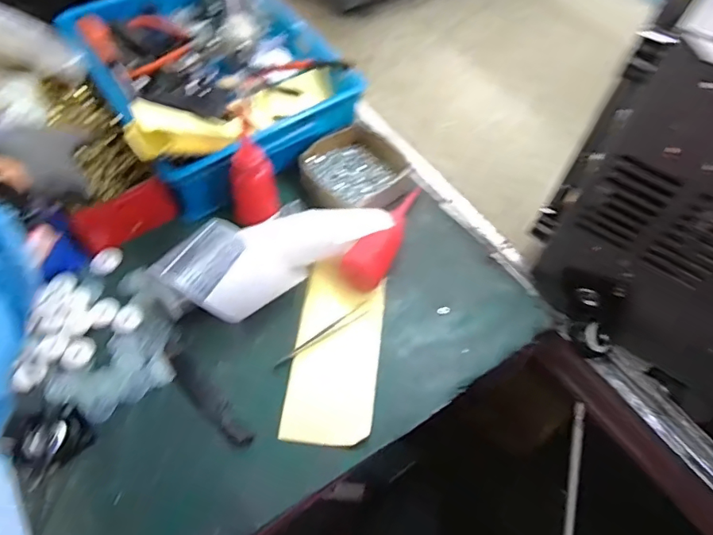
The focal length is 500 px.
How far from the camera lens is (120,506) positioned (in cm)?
43.7

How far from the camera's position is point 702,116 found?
0.377 metres

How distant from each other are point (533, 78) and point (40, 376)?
0.789m

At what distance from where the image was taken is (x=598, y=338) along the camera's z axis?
0.535 meters

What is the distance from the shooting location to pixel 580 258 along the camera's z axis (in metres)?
0.544

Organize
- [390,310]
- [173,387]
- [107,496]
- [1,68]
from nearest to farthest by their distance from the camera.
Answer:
1. [107,496]
2. [173,387]
3. [390,310]
4. [1,68]

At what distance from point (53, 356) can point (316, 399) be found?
269 mm

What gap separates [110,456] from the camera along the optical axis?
18.09 inches

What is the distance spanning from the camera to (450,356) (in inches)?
20.58

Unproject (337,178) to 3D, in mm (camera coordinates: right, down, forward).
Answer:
(-25, -113, 632)

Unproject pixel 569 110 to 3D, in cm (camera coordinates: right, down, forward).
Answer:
(32.5, -23.9, 75.6)

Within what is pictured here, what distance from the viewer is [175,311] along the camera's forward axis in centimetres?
50.9

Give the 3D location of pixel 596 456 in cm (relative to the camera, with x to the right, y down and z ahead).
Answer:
(56.4, 44.3, 116.5)

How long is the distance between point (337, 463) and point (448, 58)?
68.1cm

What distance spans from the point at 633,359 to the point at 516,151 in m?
0.332

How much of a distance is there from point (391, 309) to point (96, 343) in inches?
12.37

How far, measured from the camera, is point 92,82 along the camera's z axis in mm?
642

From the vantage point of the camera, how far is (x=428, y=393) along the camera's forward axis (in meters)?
0.500

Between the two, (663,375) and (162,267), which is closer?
(162,267)

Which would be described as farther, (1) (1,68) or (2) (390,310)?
(1) (1,68)

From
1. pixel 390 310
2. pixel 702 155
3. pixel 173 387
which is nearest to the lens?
pixel 702 155

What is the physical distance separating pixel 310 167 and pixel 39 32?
37.3cm

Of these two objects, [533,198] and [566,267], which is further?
[533,198]
